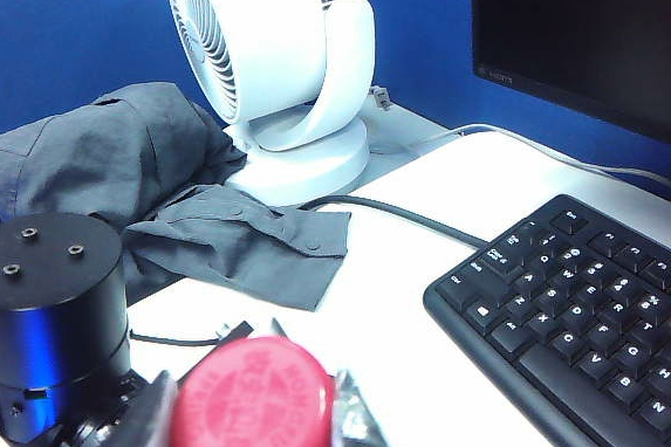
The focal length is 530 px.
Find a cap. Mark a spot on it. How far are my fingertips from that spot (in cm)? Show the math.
Where the fingertips would meet: pixel (253, 377), depth ≈ 9.6 cm
Cap: pixel (252, 398), depth ≈ 9.1 cm
Ahead = object depth - fingertip depth = 9.1 - 9.6 = -0.5 cm
Right of the fingertips ≈ 0.0 cm
Down from the fingertips ≈ 0.2 cm
Straight-line distance = √(ahead² + right² + down²) = √((-0.5)² + 0.0² + 0.2²) = 0.5 cm
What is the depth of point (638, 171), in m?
0.474
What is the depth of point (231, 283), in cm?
43.5
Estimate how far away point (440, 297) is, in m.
0.384
